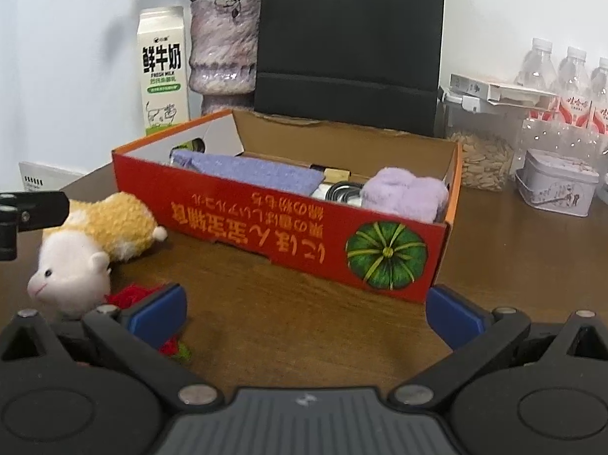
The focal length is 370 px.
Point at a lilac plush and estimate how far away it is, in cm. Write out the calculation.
Position in the image: (398, 193)
Edges: (365, 184), (446, 203)
Size in pixels = sqrt((446 - 365)^2 + (203 - 184)^2) = 83 px
True size ≈ 6.0 cm
Distance from the camera = focal length * true size / size in pixels = 370 * 6.0 / 83 = 26.7 cm
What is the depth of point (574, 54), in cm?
41.1
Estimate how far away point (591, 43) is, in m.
0.410
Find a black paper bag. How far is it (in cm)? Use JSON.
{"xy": [351, 15], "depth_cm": 42.8}
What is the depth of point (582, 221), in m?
0.388
